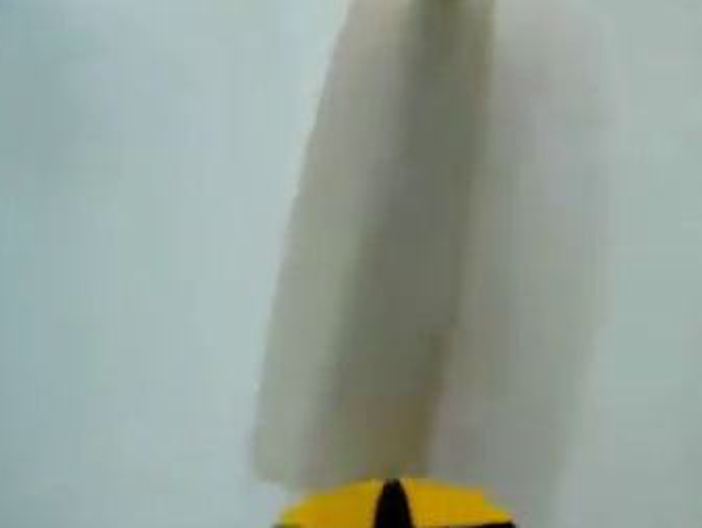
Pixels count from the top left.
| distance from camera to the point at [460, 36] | 17 centimetres |
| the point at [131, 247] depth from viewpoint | 18 centimetres |
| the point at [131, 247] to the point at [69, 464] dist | 11 centimetres |
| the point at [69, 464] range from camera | 16 centimetres |
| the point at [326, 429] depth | 15 centimetres |
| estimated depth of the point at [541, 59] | 17 centimetres |
